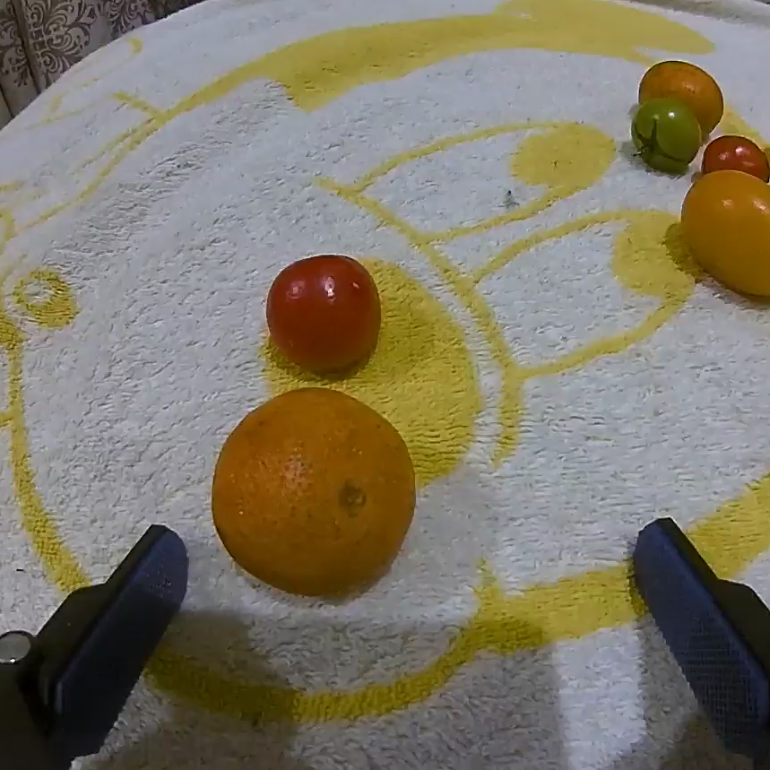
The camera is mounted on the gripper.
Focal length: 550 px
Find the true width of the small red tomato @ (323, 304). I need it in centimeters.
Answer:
Around 2.8 centimeters
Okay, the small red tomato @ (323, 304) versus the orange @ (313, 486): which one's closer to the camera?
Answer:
The orange
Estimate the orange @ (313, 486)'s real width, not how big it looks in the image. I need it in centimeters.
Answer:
Around 3.7 centimeters
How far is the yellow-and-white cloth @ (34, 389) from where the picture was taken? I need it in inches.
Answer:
Around 5.5 inches
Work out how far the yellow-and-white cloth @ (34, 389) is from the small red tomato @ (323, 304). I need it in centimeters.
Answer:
Around 9.7 centimeters
